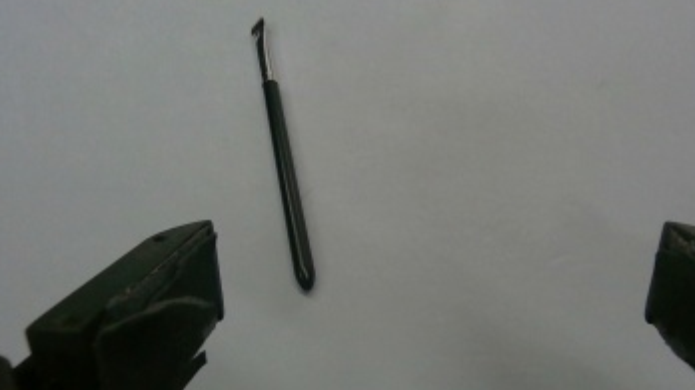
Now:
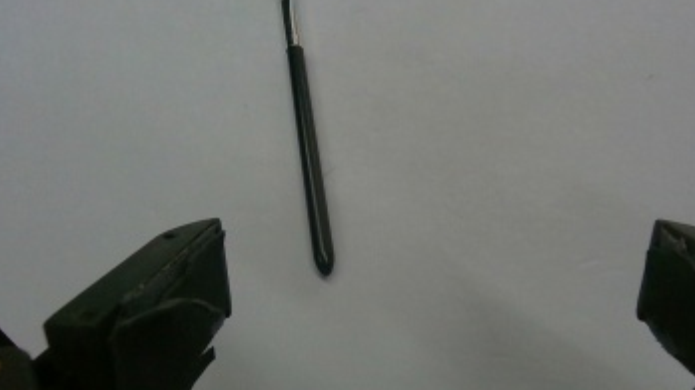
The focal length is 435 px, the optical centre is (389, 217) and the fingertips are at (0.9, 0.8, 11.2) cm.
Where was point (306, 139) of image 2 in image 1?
[283, 164]
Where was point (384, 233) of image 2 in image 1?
[363, 247]
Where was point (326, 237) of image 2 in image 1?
[306, 253]
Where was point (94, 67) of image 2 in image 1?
[82, 113]
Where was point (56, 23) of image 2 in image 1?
[47, 77]
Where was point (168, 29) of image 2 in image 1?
[151, 73]
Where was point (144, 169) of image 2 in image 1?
[130, 203]
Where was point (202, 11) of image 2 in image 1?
[182, 55]
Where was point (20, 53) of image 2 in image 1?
[13, 106]
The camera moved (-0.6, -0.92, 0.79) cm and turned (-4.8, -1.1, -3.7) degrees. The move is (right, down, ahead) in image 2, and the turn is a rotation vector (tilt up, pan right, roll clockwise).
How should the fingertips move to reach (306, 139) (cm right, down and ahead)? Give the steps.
In image 1: (283, 164)
Lens distortion: small
Corrected for the turn = (283, 164) rotated by (4.8, 1.1, 3.7) degrees = (295, 120)
Parallax in y = 120 - 139 = -19 px
Pixels from centre = 120 - 217 = -97 px
Depth = (focal length * move down - pixels from centre * move ahead) / parallax = (435 * (-0.92) - (-97) * 0.79) / (-19) = (-400.2 - (-76.63)) / (-19) = -323.57 / (-19) = 17.0 cm
Right of the camera = (x - centre x) * depth / focal length = (306 - 389) * 17.0 / 435 = -3.2 cm
Down from the camera = (y - centre y) * depth / focal length = (139 - 217) * 17.0 / 435 = -3.0 cm
Offset = (right, down, depth) - fingertips = (-3.2, -3.0, 17.0) - (0.9, 0.8, 11.2) = (-4.1, -3.8, 5.8) cm
Would closing now pinch that exact spot? no
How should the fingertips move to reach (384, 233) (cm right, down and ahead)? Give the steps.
In image 1: (363, 247)
Lens distortion: small
Corrected for the turn = (363, 247) rotated by (4.8, 1.1, 3.7) degrees = (371, 209)
Parallax in y = 209 - 233 = -24 px
Pixels from centre = 209 - 217 = -8 px
Depth = (focal length * move down - pixels from centre * move ahead) / parallax = (435 * (-0.92) - (-8) * 0.79) / (-24) = (-400.2 - (-6.32)) / (-24) = -393.88 / (-24) = 16.4 cm
Right of the camera = (x - centre x) * depth / focal length = (384 - 389) * 16.4 / 435 = -0.2 cm
Down from the camera = (y - centre y) * depth / focal length = (233 - 217) * 16.4 / 435 = 0.6 cm
Offset = (right, down, depth) - fingertips = (-0.2, 0.6, 16.4) - (0.9, 0.8, 11.2) = (-1.1, -0.2, 5.2) cm
Would closing now pinch that exact spot? no
